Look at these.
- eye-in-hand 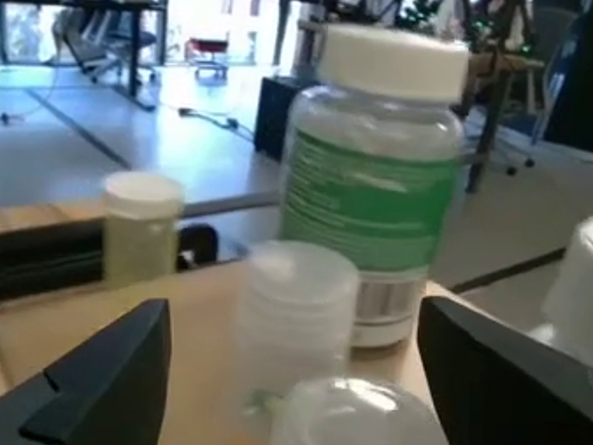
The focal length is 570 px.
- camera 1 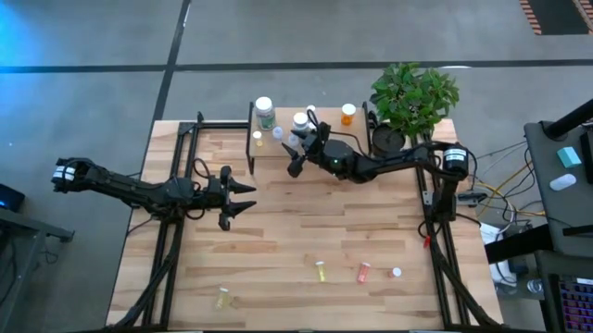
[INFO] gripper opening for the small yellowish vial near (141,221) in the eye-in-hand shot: 2.4 centimeters
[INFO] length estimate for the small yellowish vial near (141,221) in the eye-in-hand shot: 3.6 centimeters
